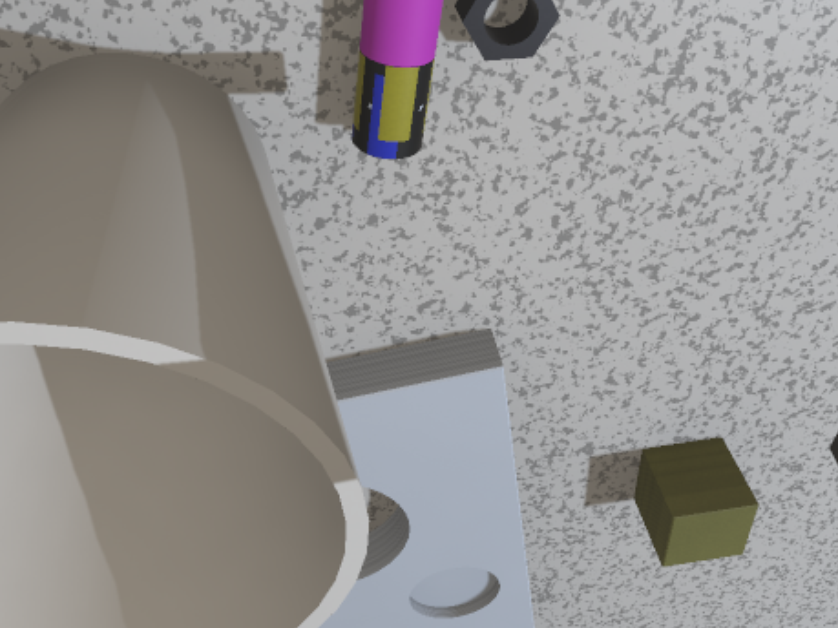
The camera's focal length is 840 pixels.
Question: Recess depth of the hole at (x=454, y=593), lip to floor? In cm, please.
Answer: 0.4 centimetres

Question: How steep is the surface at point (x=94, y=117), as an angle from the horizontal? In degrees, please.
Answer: 82 degrees

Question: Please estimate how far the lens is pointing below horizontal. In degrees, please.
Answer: 47 degrees

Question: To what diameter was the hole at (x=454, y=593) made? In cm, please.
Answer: 2.9 centimetres

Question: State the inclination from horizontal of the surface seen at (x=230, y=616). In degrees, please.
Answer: 82 degrees

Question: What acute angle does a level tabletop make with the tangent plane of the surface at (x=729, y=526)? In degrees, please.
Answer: 0 degrees

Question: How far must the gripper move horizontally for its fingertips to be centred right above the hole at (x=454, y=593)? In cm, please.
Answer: 17.0 centimetres

